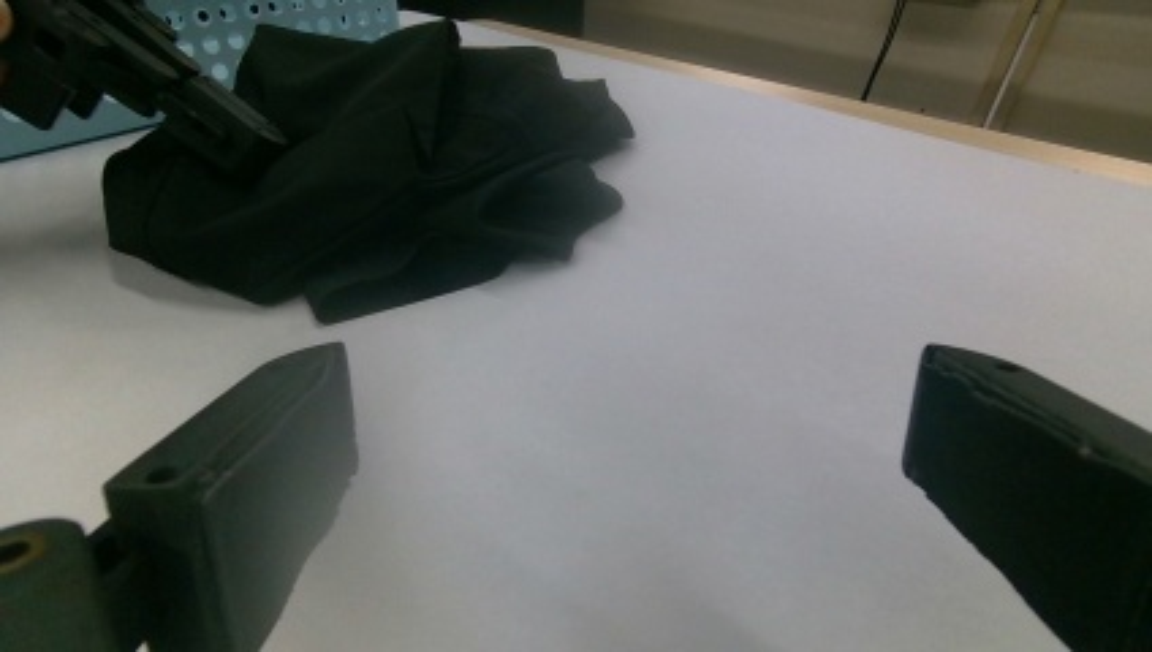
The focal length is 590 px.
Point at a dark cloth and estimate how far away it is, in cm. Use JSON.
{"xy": [430, 183], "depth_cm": 23.2}
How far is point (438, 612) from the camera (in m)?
0.13
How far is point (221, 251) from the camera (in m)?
0.22
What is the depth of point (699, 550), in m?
0.14
